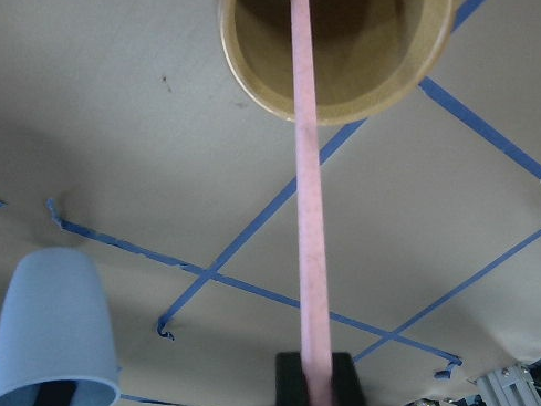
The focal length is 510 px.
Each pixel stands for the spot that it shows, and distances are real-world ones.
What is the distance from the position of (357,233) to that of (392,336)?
193mm

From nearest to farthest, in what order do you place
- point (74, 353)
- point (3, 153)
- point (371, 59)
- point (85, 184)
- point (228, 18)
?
1. point (228, 18)
2. point (371, 59)
3. point (74, 353)
4. point (3, 153)
5. point (85, 184)

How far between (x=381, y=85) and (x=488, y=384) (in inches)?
24.19

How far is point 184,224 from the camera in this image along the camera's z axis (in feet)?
1.36

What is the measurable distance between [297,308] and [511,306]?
0.823ft

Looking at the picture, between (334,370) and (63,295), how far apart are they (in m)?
0.26

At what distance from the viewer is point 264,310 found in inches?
20.23

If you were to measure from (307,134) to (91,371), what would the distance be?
0.24m

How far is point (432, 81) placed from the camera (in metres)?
0.35

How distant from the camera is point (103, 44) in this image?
30.1cm

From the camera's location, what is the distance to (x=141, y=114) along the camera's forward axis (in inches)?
13.29

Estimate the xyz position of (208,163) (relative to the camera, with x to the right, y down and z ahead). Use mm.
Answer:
(-45, -29, 374)

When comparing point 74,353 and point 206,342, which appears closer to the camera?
point 74,353

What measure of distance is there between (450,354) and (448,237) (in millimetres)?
235

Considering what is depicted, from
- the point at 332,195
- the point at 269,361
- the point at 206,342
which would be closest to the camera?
the point at 332,195

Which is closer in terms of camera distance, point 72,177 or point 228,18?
point 228,18

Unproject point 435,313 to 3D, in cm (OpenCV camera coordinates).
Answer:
(18.0, 12.1, 56.3)

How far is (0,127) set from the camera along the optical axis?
0.33 meters

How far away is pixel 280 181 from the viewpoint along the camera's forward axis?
1.301 feet

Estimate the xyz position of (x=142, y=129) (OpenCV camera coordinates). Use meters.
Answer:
(-0.086, -0.049, 0.346)

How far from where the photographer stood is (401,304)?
21.30 inches

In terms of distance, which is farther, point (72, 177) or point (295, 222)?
point (295, 222)

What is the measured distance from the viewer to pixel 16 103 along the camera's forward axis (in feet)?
1.05
